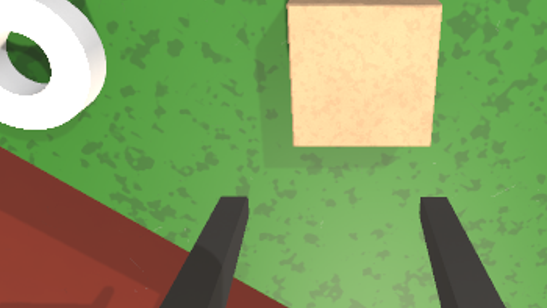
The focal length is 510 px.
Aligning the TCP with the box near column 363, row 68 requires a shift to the right.
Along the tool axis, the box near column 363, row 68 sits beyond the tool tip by 4 inches.
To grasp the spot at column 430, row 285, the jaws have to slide right.
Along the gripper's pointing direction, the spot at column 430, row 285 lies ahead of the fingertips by 6 inches.
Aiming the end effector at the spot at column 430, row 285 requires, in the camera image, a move down.
